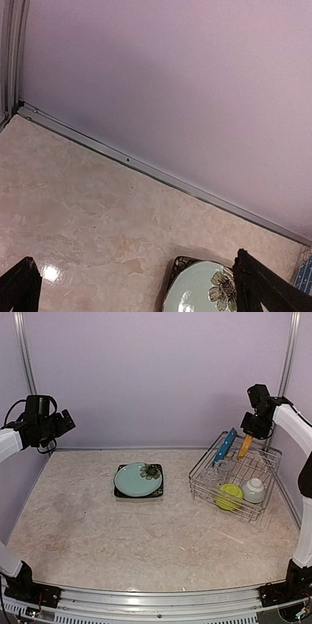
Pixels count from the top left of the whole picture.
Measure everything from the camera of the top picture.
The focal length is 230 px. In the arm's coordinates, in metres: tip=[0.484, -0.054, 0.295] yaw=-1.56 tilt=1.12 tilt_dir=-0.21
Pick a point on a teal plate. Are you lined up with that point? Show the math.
Teal plate: at (200, 293)
Going straight down, the gripper lands at: (62, 288)
Offset right in the picture ≈ 0.248 m
Offset up in the picture ≈ -0.011 m
Picture right, in the arm's axes = (cos(yaw), sin(yaw)) = (cos(-1.56), sin(-1.56)) = (0.011, -1.000)
Picture up, in the arm's axes = (-sin(yaw), cos(yaw)) = (1.000, 0.011)
Move = offset right × picture right + offset up × picture up = 0.248 × (0.011, -1.000) + (-0.011) × (1.000, 0.011) = (-0.008, -0.248) m
Goal = tip + move = (0.484, -0.054) + (-0.008, -0.248) = (0.476, -0.302) m
Length of the move = √((-0.008)² + (-0.248)²) = 0.248 m
Lined up (within 0.02 m)? 0.248 ≥ 0.02, so no
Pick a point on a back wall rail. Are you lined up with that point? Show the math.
Back wall rail: at (151, 172)
Going straight down, the gripper lands at: (62, 288)
Offset right in the picture ≈ 0.171 m
Offset up in the picture ≈ 0.254 m
Picture right, in the arm's axes = (cos(yaw), sin(yaw)) = (cos(-1.56), sin(-1.56)) = (0.011, -1.000)
Picture up, in the arm's axes = (-sin(yaw), cos(yaw)) = (1.000, 0.011)
Move = offset right × picture right + offset up × picture up = 0.171 × (0.011, -1.000) + 0.254 × (1.000, 0.011) = (0.256, -0.168) m
Goal = tip + move = (0.484, -0.054) + (0.256, -0.168) = (0.740, -0.222) m
Length of the move = √(0.256² + (-0.168)²) = 0.306 m
Lined up (within 0.02 m)? 0.306 ≥ 0.02, so no
